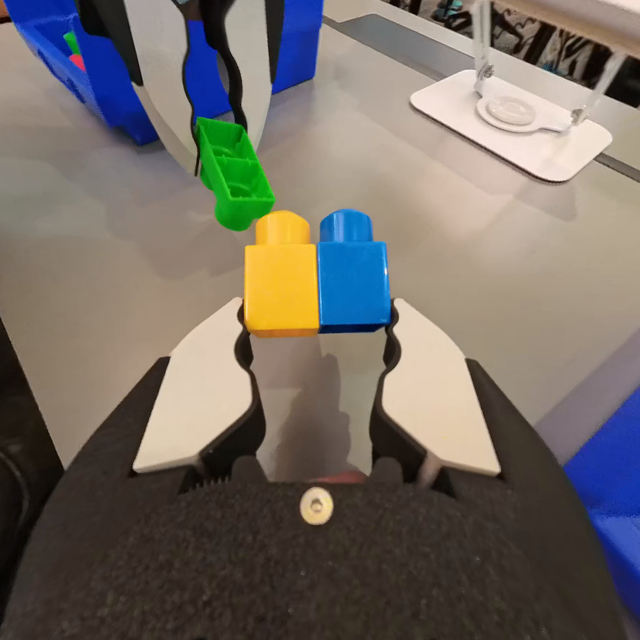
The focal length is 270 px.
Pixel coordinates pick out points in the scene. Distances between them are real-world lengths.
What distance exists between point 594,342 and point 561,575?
9.57 inches

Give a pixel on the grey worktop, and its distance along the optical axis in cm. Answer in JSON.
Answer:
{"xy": [485, 242], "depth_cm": 25.5}

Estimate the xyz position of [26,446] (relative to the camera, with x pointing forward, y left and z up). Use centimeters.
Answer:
(21.9, 23.9, -10.3)

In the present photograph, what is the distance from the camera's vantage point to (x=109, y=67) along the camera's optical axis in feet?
0.764

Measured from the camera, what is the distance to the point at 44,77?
0.349 meters

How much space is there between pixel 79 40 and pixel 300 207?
0.208 metres

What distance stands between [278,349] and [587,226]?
1.086 feet

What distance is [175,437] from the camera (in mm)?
65

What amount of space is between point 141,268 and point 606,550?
1.068 ft

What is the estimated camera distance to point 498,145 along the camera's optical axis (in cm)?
32.3

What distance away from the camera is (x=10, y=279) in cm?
21.1

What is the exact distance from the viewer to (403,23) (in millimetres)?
498

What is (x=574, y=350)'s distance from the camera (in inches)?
8.15

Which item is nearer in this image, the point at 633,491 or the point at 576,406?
the point at 633,491

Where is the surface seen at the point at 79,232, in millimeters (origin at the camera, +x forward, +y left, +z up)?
(236, 212, 77)

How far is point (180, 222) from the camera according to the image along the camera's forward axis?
0.248m

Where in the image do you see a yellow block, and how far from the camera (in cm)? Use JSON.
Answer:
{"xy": [281, 284], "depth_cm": 11.5}

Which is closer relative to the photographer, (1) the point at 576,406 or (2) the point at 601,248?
(1) the point at 576,406

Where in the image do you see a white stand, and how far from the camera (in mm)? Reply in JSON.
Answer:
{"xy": [512, 138], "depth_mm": 331}
